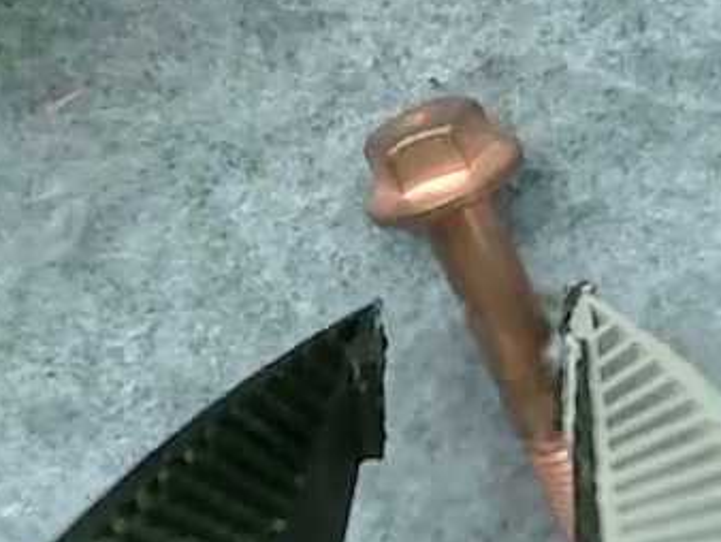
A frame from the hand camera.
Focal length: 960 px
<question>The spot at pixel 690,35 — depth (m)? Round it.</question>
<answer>0.12 metres</answer>
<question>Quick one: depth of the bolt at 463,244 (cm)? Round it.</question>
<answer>12 centimetres</answer>
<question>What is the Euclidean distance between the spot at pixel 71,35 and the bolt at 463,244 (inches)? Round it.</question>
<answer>2 inches</answer>
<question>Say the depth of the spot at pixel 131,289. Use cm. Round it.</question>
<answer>14 centimetres</answer>
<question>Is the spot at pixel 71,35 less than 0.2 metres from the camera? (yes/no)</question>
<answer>yes</answer>
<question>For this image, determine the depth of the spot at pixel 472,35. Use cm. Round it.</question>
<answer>12 centimetres</answer>
